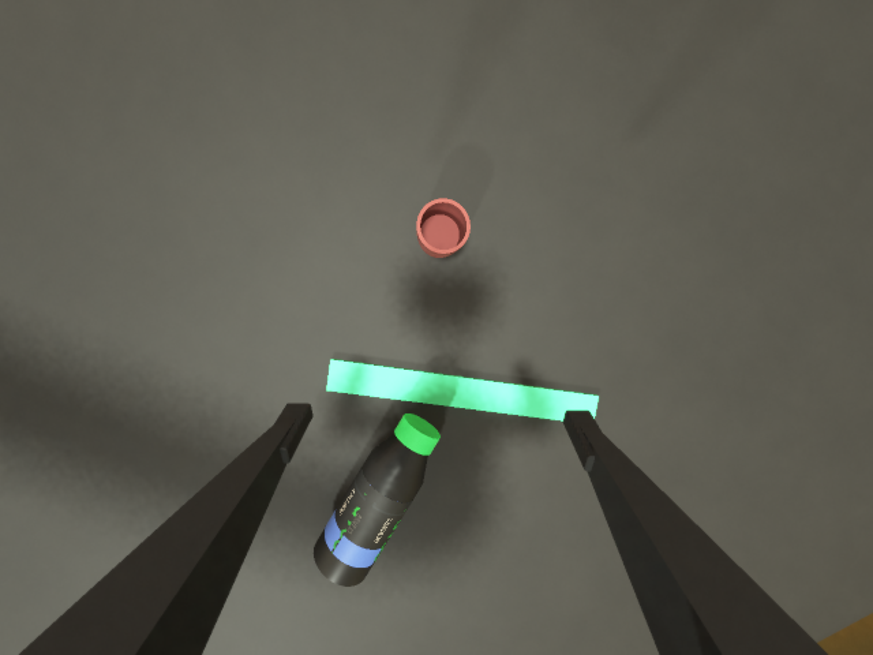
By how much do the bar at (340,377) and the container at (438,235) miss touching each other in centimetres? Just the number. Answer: 8
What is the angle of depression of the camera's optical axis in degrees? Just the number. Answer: 84
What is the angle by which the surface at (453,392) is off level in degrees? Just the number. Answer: 0
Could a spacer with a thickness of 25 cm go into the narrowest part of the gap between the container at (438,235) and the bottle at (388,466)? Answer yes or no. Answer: No
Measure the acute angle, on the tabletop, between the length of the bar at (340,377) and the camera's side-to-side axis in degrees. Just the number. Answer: 9
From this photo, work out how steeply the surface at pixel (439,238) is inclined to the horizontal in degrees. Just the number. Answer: 0
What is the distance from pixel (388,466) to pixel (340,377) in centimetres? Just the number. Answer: 7
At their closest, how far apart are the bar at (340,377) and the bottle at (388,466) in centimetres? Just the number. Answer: 1
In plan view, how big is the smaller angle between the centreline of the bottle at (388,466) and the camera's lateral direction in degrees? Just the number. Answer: 59
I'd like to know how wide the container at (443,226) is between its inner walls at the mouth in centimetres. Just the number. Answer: 3
